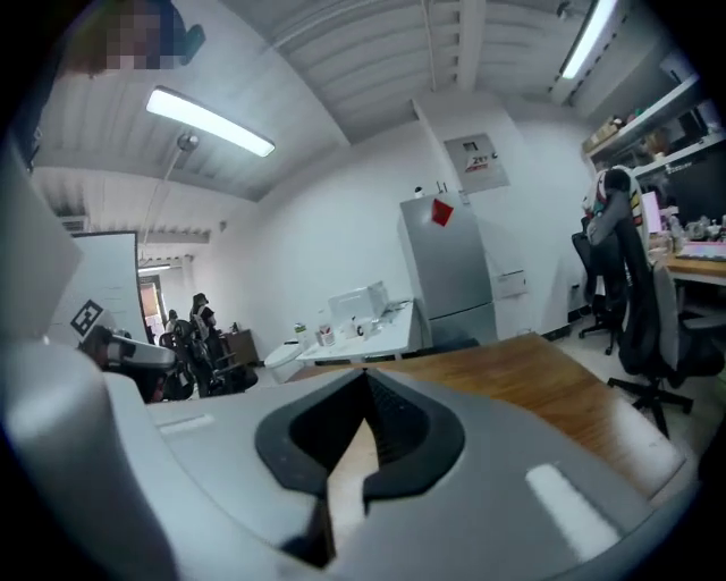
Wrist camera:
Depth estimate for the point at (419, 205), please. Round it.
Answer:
around 4 feet
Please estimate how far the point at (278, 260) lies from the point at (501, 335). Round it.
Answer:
around 9 feet
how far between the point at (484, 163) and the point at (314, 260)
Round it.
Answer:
around 7 feet
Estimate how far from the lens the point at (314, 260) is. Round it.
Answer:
around 7 feet
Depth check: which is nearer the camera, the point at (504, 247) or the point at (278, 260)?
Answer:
the point at (504, 247)
